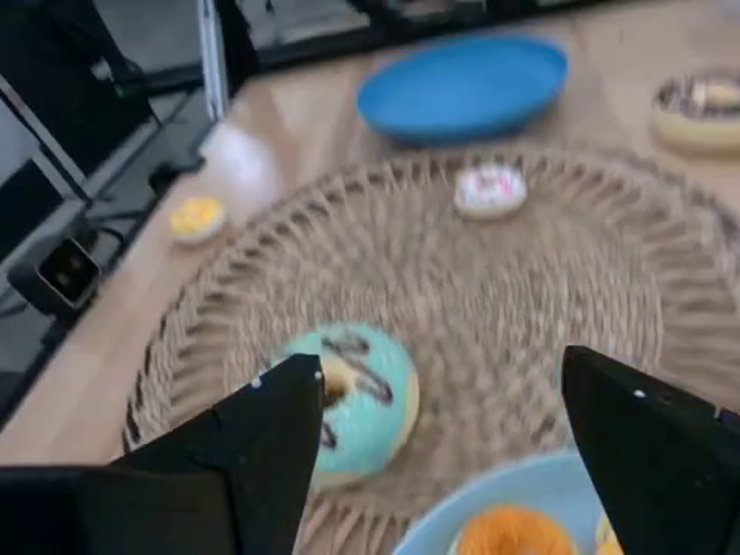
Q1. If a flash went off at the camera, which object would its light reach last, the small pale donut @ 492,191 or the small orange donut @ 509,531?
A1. the small pale donut

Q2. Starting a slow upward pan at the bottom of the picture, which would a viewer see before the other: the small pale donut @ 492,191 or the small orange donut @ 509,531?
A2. the small orange donut

